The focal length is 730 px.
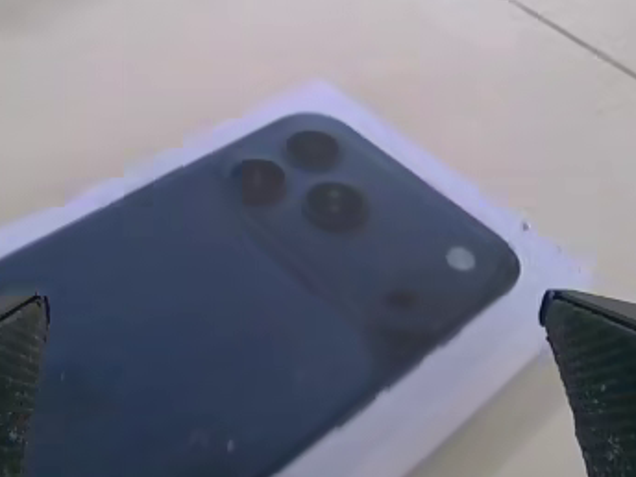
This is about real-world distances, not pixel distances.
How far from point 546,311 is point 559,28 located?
0.817ft

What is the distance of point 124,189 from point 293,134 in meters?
0.051

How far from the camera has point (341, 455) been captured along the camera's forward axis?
0.488ft

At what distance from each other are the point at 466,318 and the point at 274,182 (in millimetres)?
61

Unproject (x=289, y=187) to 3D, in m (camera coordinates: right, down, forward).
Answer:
(-0.008, -0.013, 0.194)

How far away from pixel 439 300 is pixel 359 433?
0.127ft

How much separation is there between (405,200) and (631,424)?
0.382ft

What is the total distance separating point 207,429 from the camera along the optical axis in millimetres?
143

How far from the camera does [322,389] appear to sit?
153mm

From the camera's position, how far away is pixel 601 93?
0.295 m

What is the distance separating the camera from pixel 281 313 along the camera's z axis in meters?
0.164

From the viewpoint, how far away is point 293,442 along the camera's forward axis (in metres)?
0.146

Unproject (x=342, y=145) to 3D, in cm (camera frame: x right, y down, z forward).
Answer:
(0.7, -2.6, 21.0)

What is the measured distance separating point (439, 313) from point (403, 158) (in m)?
0.071

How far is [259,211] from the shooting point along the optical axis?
7.31 inches

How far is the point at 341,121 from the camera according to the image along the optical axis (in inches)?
8.67

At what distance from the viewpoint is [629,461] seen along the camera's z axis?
0.275ft

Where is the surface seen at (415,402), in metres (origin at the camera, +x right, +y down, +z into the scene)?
(0.021, 0.035, 0.159)
